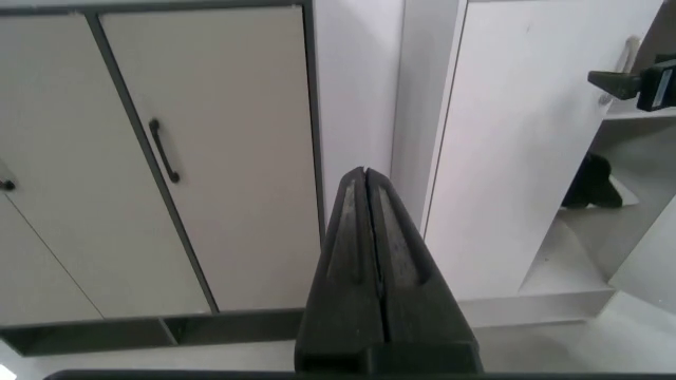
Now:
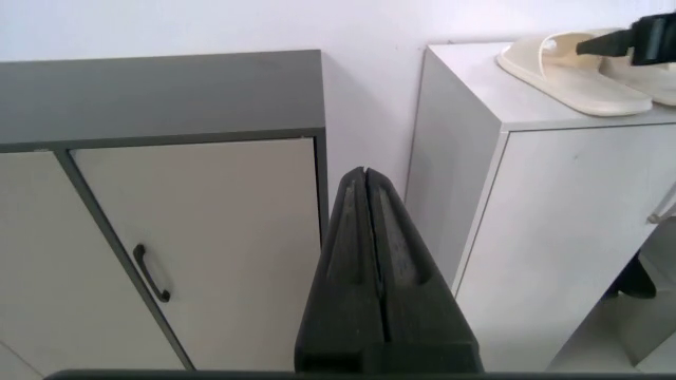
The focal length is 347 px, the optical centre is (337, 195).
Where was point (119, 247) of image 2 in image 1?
[137, 122]
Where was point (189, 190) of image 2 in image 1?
[196, 53]
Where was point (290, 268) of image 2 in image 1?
[287, 142]
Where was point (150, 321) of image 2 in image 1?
[163, 210]
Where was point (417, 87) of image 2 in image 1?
[400, 10]
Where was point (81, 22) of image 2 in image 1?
out of view
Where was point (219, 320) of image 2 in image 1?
[225, 208]
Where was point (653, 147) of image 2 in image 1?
[602, 2]
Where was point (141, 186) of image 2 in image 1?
[154, 52]
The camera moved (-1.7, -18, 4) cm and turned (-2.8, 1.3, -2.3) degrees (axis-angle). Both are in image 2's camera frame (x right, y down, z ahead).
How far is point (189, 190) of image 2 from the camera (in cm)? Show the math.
Match in image 1: (196, 53)
Lens distortion: small
Corrected for the turn = (196, 53) rotated by (2.8, -1.3, 2.3) degrees = (190, 25)
Shift in y = 25 - 190 = -165 px
Pixels from centre = 25 - 195 = -170 px
Depth = (focal length * move down - pixels from centre * move ahead) / shift = (347 * (-18) - (-170) * 4) / (-165) = (-6246 - (-680)) / (-165) = -5566 / (-165) = 33.7 cm
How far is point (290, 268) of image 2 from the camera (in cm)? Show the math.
Match in image 1: (287, 142)
Lens distortion: small
Corrected for the turn = (287, 142) rotated by (2.8, -1.3, 2.3) degrees = (281, 122)
Shift in y = 122 - 268 = -146 px
Pixels from centre = 122 - 195 = -73 px
Depth = (focal length * move down - pixels from centre * move ahead) / shift = (347 * (-18) - (-73) * 4) / (-146) = (-6246 - (-292)) / (-146) = -5954 / (-146) = 40.8 cm
